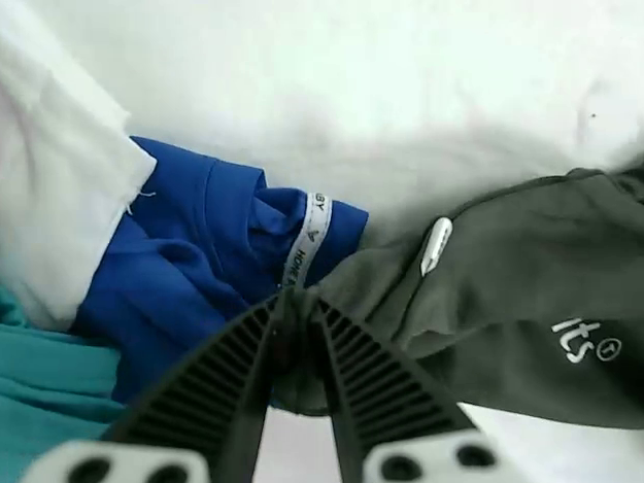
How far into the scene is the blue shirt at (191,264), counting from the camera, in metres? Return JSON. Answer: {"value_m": 0.179}
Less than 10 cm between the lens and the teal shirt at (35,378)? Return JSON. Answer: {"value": false}
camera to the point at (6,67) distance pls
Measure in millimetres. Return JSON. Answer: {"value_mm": 161}
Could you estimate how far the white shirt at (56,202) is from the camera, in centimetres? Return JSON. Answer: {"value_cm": 16.6}
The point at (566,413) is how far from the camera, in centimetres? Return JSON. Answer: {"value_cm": 20.1}
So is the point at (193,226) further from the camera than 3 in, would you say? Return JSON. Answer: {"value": true}
